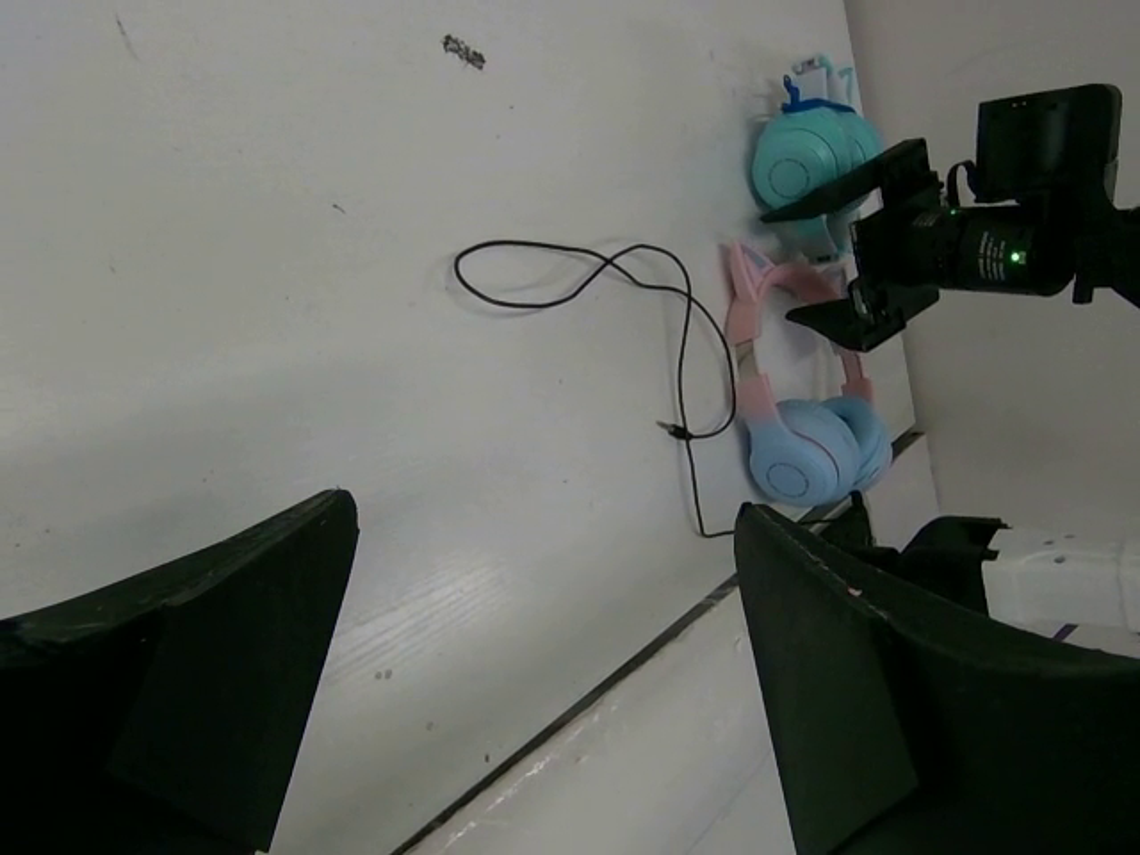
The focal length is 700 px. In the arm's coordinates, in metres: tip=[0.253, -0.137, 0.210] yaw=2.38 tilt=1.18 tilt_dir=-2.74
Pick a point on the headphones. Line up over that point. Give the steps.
Headphones: pixel (816, 453)
Going straight down, the gripper lands at: (229, 515)
Error right in the image ≈ 0.388 m
Error up in the image ≈ 0.054 m
Image right, in the arm's axes = (cos(yaw), sin(yaw)) = (cos(2.38), sin(2.38)) = (-0.724, 0.690)
Image up, in the arm's axes = (-sin(yaw), cos(yaw)) = (-0.690, -0.724)
Move = error right * image right + error up * image up = 0.388 * (-0.724, 0.690) + 0.054 * (-0.690, -0.724) = (-0.318, 0.229) m
Target = tip + move = (0.253, -0.137) + (-0.318, 0.229) = (-0.065, 0.092) m
Length of the move = sqrt((-0.318)^2 + 0.229^2) = 0.392 m
Lined up before the move (within 0.02 m)? 0.392 >= 0.02, so no
